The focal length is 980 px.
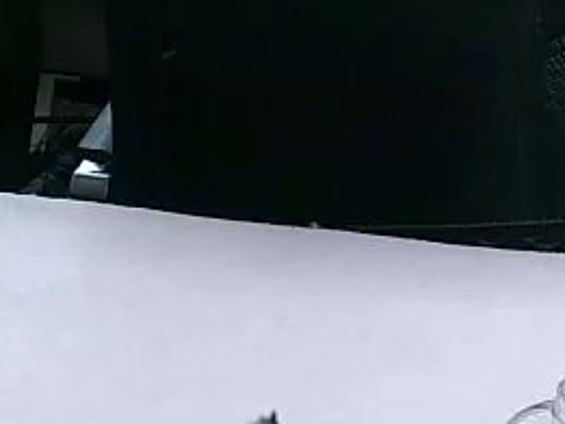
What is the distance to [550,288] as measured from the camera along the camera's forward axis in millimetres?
473

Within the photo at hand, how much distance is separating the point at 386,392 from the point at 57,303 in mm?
144

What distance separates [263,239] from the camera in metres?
0.48

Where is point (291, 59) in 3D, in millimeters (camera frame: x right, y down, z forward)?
(6, -94, 606)

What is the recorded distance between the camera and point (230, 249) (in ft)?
1.55

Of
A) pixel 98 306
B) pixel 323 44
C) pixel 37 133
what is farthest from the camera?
pixel 37 133

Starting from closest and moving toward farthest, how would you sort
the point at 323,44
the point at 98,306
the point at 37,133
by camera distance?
the point at 98,306, the point at 323,44, the point at 37,133

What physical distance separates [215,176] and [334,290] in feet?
0.82

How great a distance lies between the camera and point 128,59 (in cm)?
65.1

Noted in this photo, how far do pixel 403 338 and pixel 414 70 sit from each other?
0.22 m

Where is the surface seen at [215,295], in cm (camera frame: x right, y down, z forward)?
(-3.0, 3.7, 43.8)

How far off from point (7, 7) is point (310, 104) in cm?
132.7

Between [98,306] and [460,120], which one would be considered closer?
[98,306]

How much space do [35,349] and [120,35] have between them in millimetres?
296

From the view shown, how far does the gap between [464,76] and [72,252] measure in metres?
0.27

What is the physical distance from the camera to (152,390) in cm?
38.0

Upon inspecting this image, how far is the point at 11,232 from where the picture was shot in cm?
46.4

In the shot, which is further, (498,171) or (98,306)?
(498,171)

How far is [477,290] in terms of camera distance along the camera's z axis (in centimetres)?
46.4

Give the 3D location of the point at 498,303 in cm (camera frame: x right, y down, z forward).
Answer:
(10.3, 4.4, 45.7)

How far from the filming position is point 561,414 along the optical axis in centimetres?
23.4

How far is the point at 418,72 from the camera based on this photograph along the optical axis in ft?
1.95

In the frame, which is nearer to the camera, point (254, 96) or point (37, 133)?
point (254, 96)
